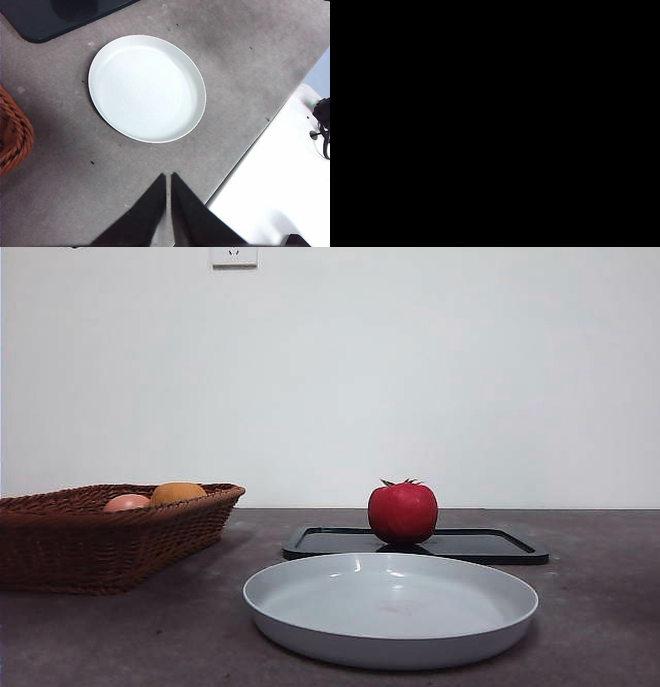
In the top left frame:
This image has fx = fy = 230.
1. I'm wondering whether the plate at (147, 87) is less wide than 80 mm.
No.
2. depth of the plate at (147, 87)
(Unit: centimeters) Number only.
37.5
